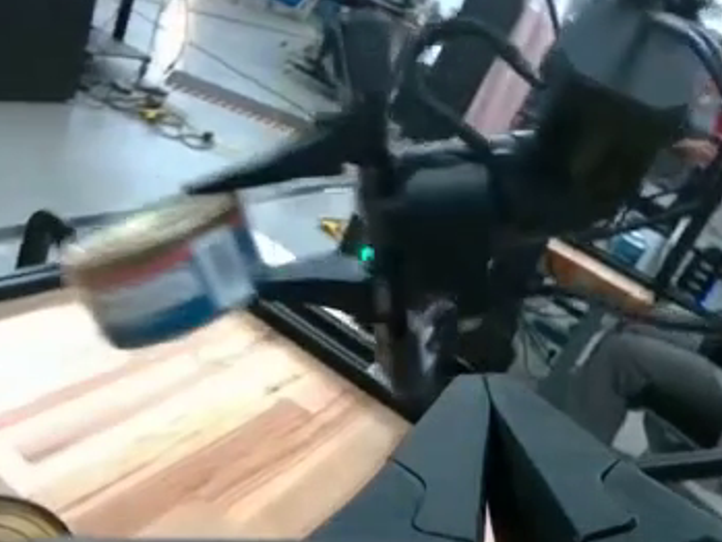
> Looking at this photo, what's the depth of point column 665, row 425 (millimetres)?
1749mm
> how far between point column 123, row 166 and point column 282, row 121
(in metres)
1.937m
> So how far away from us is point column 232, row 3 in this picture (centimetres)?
535.5cm
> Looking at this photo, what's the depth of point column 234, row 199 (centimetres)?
30.2cm
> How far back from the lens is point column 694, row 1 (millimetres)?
289mm
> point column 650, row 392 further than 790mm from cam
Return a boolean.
True
